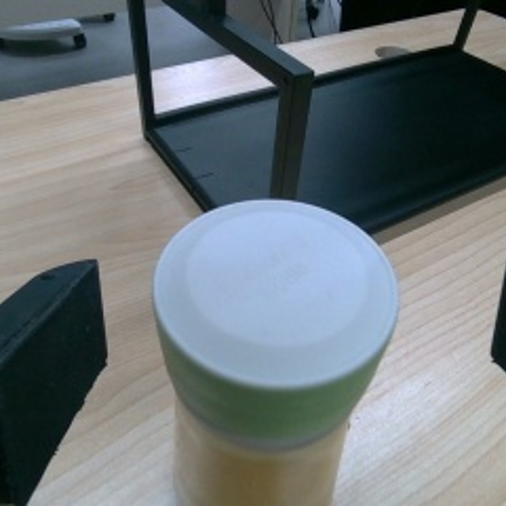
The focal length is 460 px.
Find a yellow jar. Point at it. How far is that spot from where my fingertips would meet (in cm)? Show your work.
Where the fingertips would meet: pixel (287, 284), depth ≈ 11.4 cm
Yellow jar: pixel (273, 348), depth ≈ 10.7 cm
Ahead = object depth − fingertip depth = 10.7 − 11.4 = -0.7 cm
Right of the fingertips ≈ -0.4 cm
Down from the fingertips ≈ 1.5 cm
Distance = √(ahead² + right² + down²) = √((-0.7)² + (-0.4)² + 1.5²) = 1.7 cm
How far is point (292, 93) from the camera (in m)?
0.21
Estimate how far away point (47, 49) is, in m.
2.07
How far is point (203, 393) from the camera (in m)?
0.11
